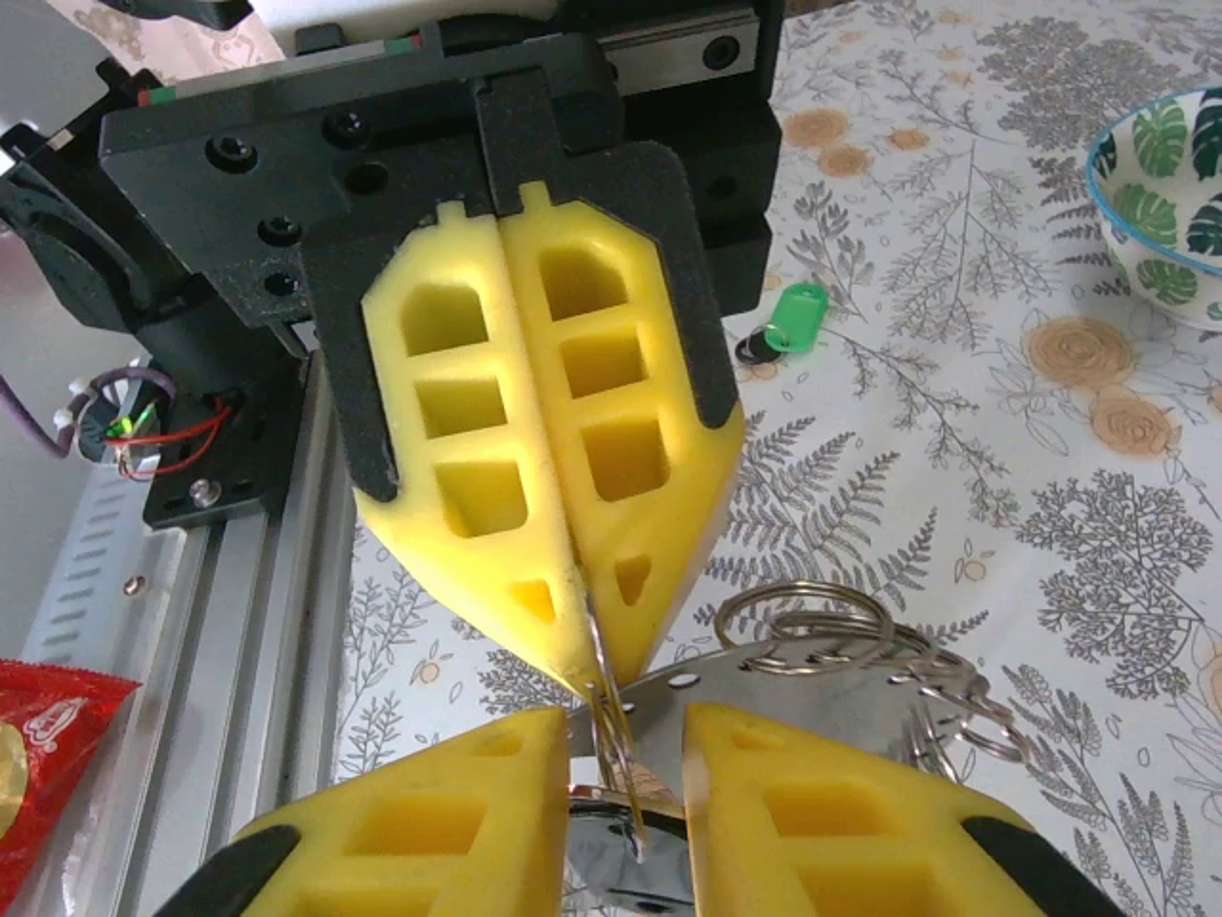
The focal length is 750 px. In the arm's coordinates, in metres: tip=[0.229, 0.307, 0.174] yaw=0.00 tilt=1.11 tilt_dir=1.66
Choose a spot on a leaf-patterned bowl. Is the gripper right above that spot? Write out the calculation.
Leaf-patterned bowl: at (1156, 163)
Going straight down, the gripper lands at: (720, 911)
Error right in the picture: about 0.216 m
Error up in the picture: about 0.264 m
Picture right, in the arm's axes = (cos(yaw), sin(yaw)) = (cos(0.00), sin(0.00)) = (1.000, 0.000)
Picture up, in the arm's axes = (-sin(yaw), cos(yaw)) = (0.000, 1.000)
Move = error right * picture right + error up * picture up = 0.216 * (1.000, 0.000) + 0.264 * (0.000, 1.000) = (0.216, 0.264) m
New position = tip + move = (0.229, 0.307) + (0.216, 0.264) = (0.445, 0.571) m
Length of the move = sqrt(0.216^2 + 0.264^2) = 0.341 m
Lined up (within 0.02 m)? 0.341 >= 0.02, so no
